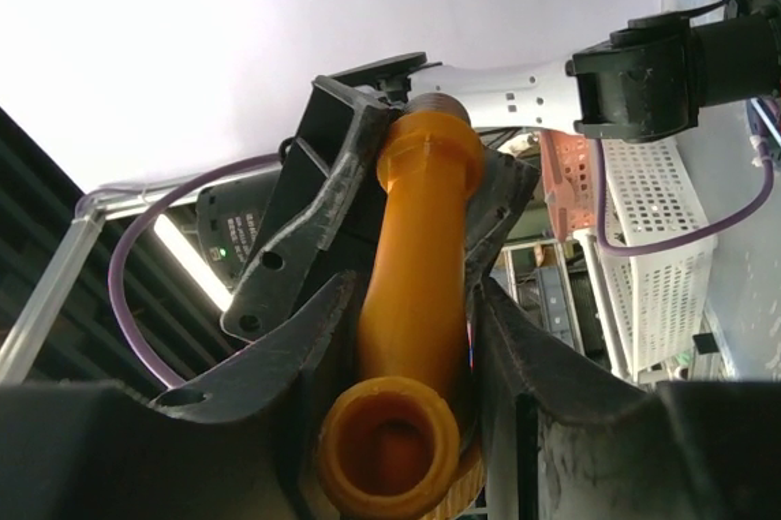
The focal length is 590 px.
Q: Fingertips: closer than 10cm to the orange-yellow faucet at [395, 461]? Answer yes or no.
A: Yes.
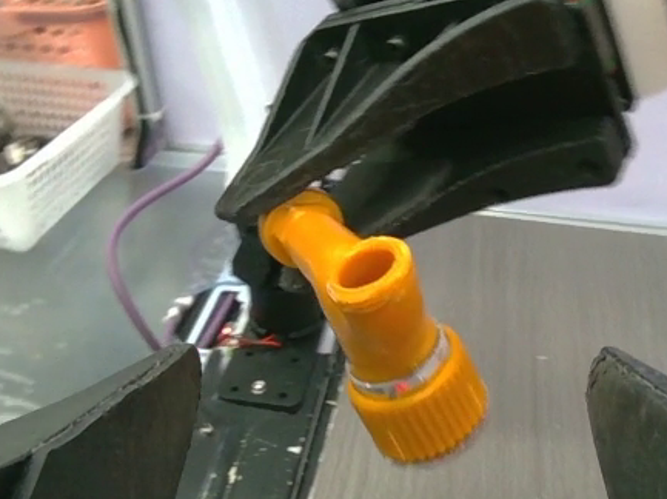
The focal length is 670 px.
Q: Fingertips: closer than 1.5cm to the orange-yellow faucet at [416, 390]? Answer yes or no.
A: No.
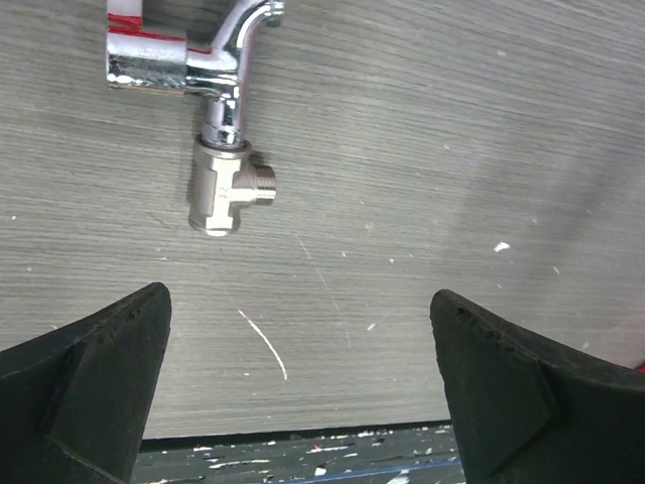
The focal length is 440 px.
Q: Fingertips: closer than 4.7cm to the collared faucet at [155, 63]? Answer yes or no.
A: No.
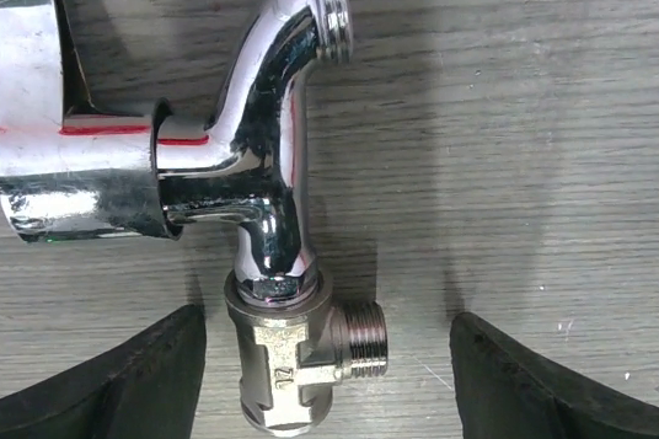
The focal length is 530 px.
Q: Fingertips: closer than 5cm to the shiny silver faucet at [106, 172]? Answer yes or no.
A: No.
